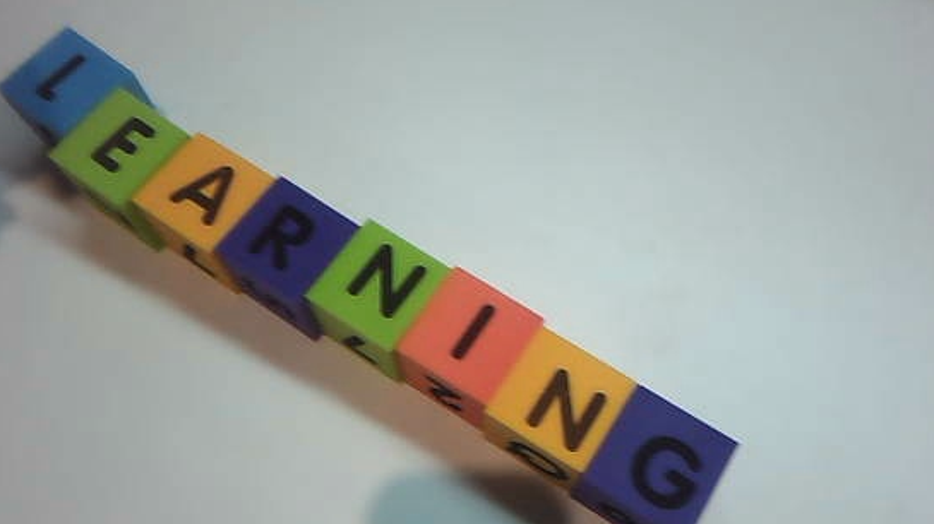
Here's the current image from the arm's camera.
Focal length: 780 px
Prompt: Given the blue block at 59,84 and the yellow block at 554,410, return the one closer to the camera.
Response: The yellow block.

